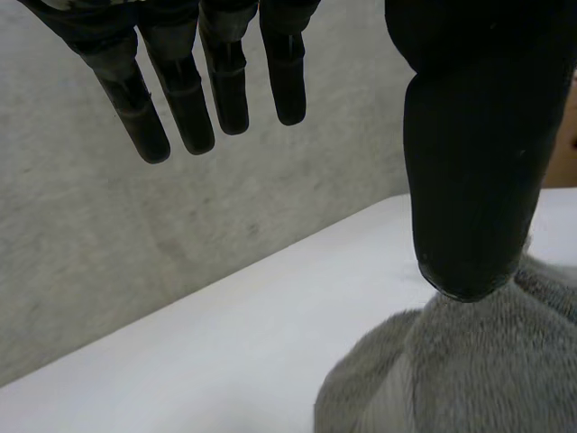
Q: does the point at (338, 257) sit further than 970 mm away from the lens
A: No
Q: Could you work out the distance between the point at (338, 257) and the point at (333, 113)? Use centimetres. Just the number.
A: 39.0
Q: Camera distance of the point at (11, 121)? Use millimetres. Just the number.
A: 566
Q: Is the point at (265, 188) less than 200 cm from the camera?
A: Yes
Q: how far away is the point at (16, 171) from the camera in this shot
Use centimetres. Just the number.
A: 57.3
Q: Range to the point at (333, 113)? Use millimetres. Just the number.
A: 901
